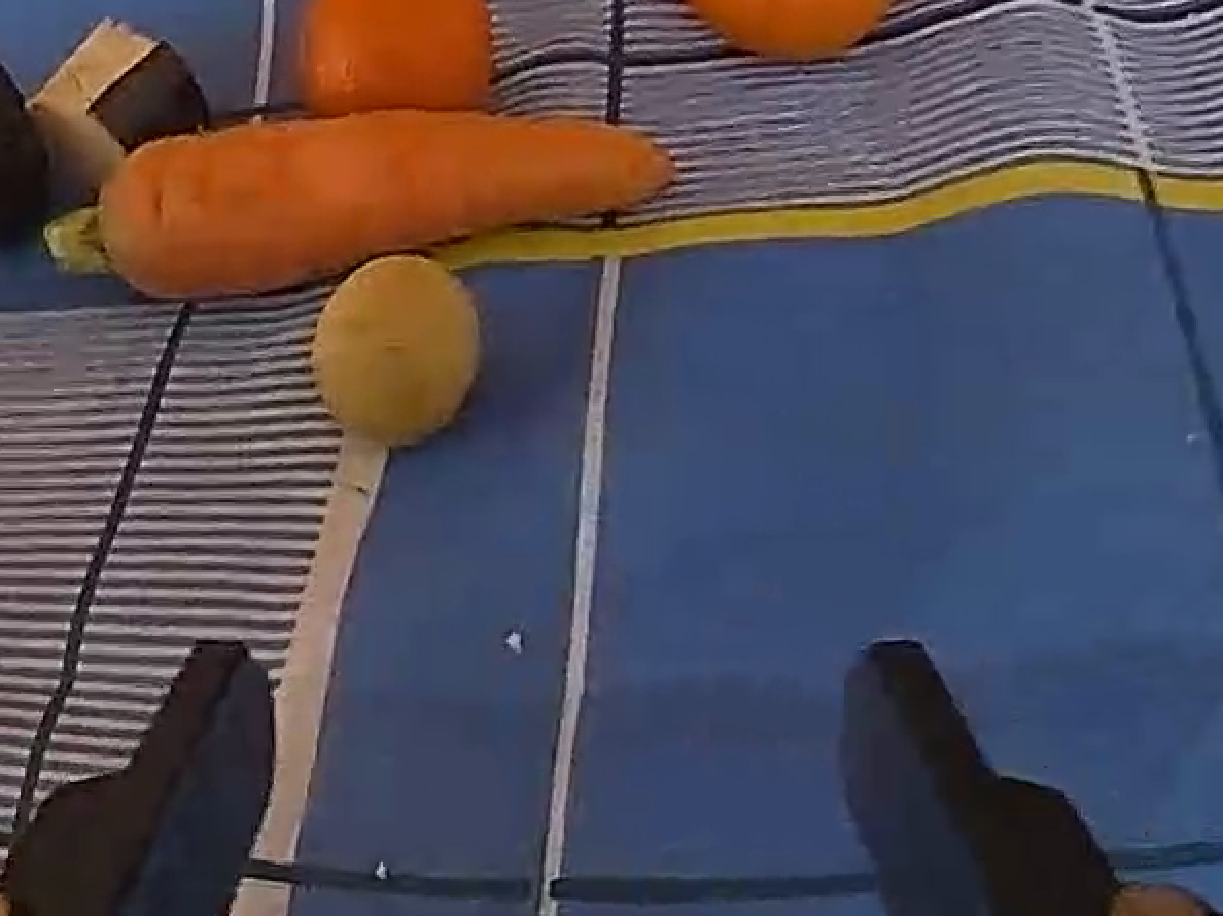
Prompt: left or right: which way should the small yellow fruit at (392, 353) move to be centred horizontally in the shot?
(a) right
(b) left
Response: (a)

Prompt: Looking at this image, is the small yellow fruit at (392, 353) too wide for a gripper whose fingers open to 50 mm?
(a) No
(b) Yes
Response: (a)

